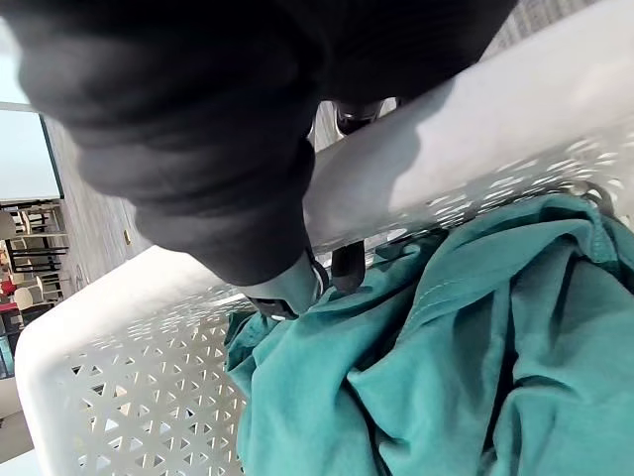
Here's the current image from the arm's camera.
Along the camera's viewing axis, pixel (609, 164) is 9 cm out.
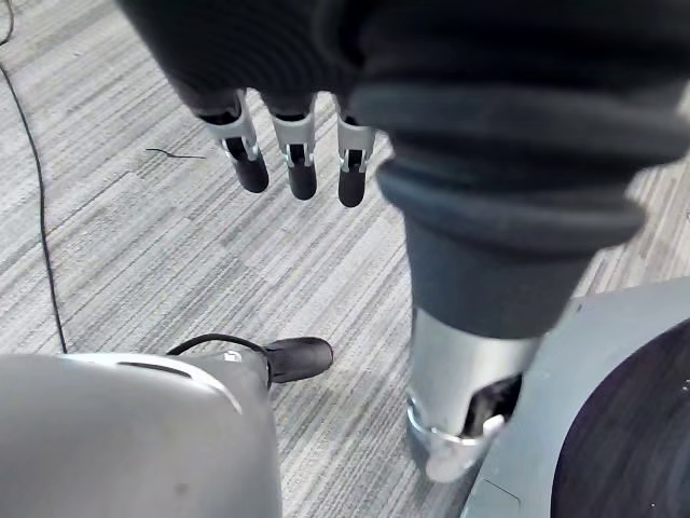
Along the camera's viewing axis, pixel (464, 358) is 9 cm out.
